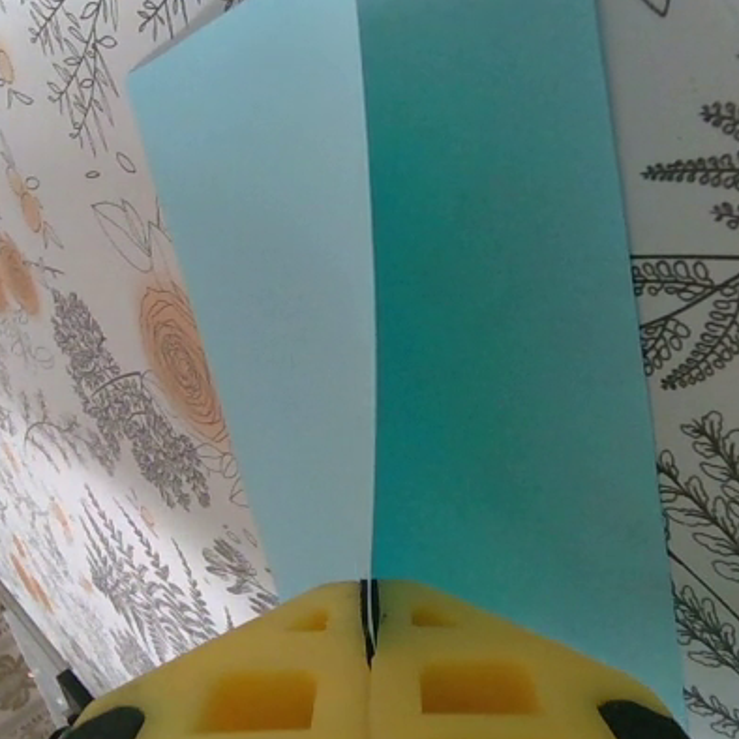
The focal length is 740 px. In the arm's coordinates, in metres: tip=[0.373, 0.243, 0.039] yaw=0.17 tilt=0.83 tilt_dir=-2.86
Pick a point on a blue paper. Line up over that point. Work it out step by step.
Blue paper: pixel (514, 471)
Going straight down, the gripper lands at: (499, 515)
Gap right in the picture ≈ 0.003 m
Gap up in the picture ≈ 0.010 m
Picture right, in the arm's axes = (cos(yaw), sin(yaw)) = (cos(0.17), sin(0.17)) = (0.986, 0.169)
Picture up, in the arm's axes = (-sin(yaw), cos(yaw)) = (-0.169, 0.986)
Move = gap right × picture right + gap up × picture up = 0.003 × (0.986, 0.169) + 0.010 × (-0.169, 0.986) = (0.001, 0.010) m
Target = tip + move = (0.373, 0.243) + (0.001, 0.010) = (0.374, 0.253) m
Distance to move = √(0.001² + 0.010²) = 0.010 m
Already lined up (within 0.02 m)? 0.010 < 0.02, so yes
